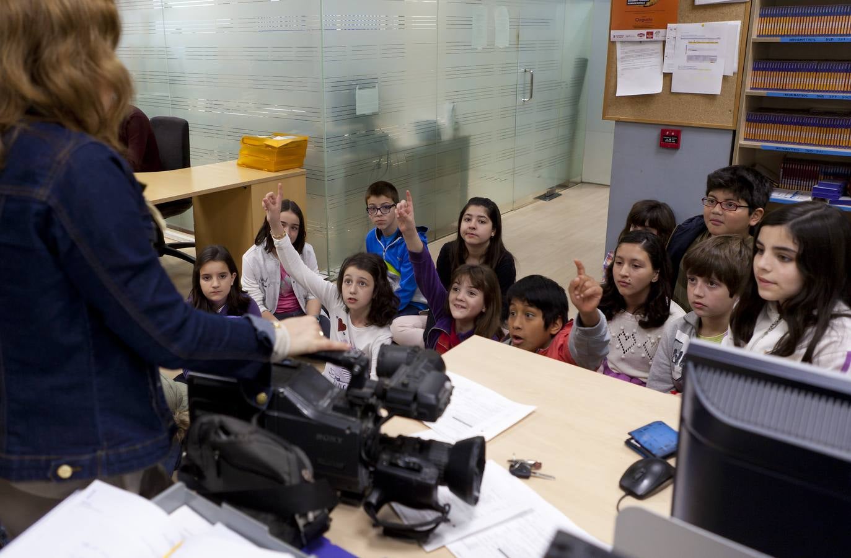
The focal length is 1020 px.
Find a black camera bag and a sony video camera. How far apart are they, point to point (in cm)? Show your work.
Black camera bag: pixel (258, 477), depth ≈ 126.9 cm
Sony video camera: pixel (359, 427), depth ≈ 132.7 cm
Offset in the image plane ≈ 13.3 cm
Depth offset = 132.7 - 126.9 = 5.8 cm
Total distance = sqrt(offset in the image plane^2 + depth offset^2) = sqrt(13.3^2 + 5.8^2) = 14.5 cm
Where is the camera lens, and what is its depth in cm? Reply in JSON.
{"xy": [465, 469], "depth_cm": 139.0}
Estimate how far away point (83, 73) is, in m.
1.278
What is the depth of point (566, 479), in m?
1.597
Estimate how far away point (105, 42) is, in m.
1.309
